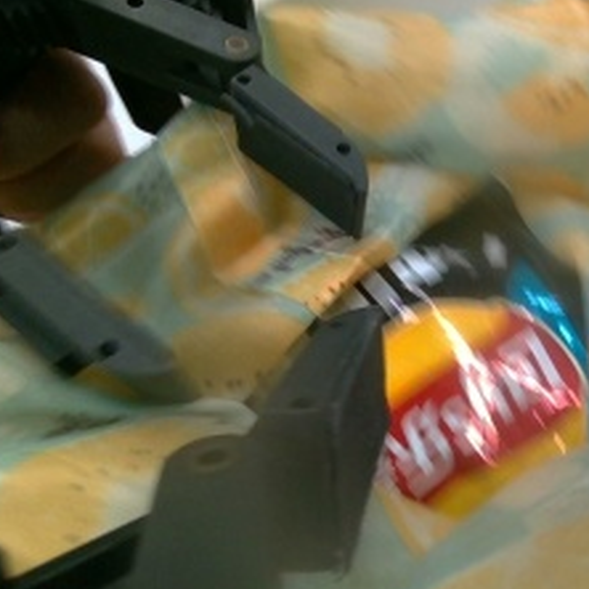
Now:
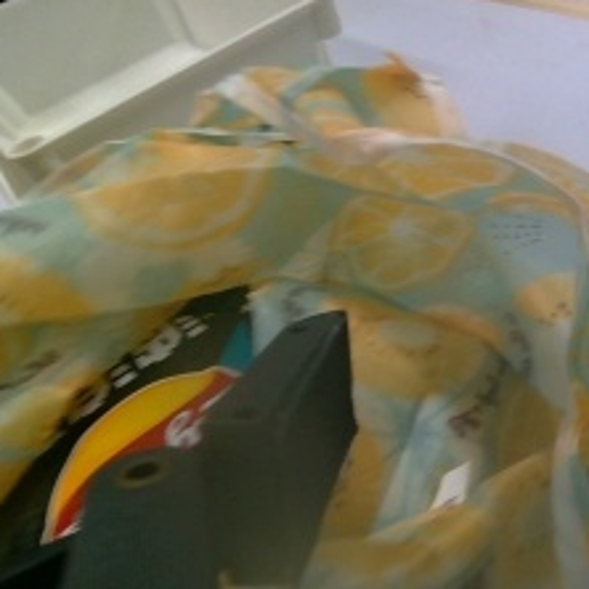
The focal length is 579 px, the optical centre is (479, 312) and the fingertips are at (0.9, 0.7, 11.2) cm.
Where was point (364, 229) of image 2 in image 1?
out of view
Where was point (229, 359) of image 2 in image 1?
[514, 291]
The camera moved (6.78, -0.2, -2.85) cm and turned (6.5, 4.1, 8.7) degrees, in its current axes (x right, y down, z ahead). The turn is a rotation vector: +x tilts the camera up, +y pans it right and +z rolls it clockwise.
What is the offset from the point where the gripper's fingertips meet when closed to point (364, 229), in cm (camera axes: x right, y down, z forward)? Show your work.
In image 1: out of view, so can't triangulate
Estimated depth ≈ 16.1 cm
Right of the camera = (x − centre x) × depth ÷ focal length = (364 − 479) × 16.1 ÷ 579 = -3.2 cm
Down from the camera = (y − centre y) × depth ÷ focal length = (229 − 312) × 16.1 ÷ 579 = -2.3 cm
From the fingertips = (right, down, depth) − fingertips = (-3.2, -2.3, 16.1) − (0.9, 0.7, 11.2) = (-4.1, -3.0, 4.9) cm
Between the fingers? no
